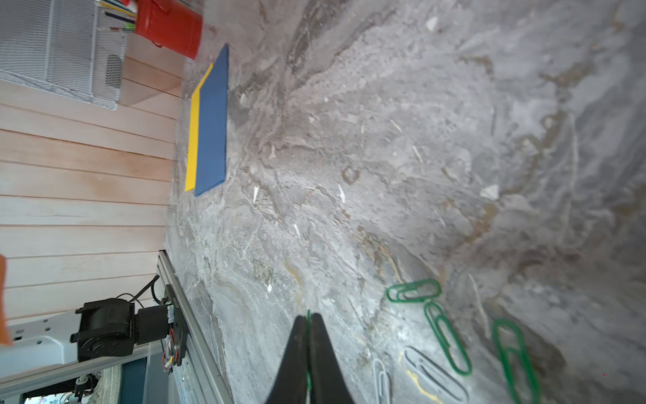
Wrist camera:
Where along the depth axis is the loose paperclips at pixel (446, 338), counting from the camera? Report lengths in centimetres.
roughly 10.2 centimetres

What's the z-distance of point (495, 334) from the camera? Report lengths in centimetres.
roughly 9.0 centimetres

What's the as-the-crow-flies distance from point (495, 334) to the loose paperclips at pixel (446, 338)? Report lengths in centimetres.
roughly 1.9 centimetres

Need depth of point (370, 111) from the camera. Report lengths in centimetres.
roughly 14.4 centimetres

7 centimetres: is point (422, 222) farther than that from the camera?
yes

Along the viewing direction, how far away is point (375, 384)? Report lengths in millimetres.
roughly 126 millimetres

